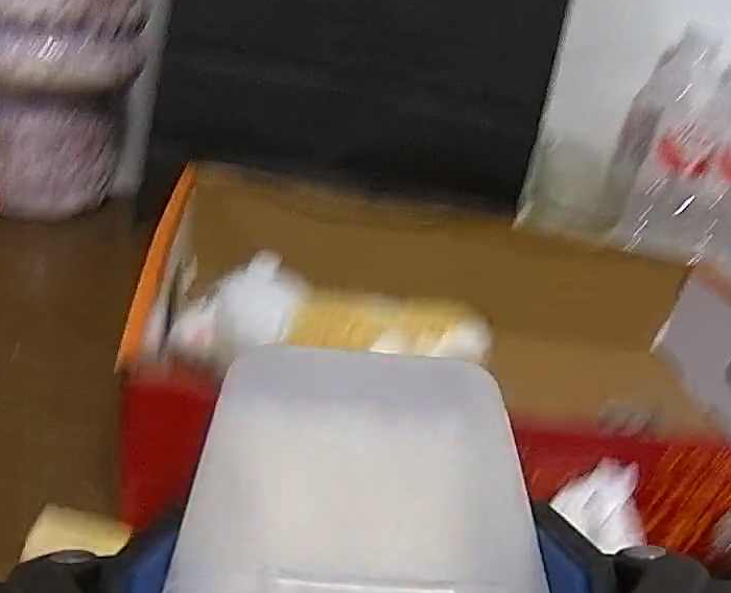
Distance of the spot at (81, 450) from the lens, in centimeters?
Roughly 29.6 centimeters

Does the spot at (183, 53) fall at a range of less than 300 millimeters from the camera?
Nope

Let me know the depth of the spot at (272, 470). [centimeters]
Roughly 12.2 centimeters

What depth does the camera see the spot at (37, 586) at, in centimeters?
Roughly 8.8 centimeters

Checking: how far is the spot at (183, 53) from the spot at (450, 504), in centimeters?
Roughly 42.9 centimeters

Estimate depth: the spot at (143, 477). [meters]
Roughly 0.238 meters

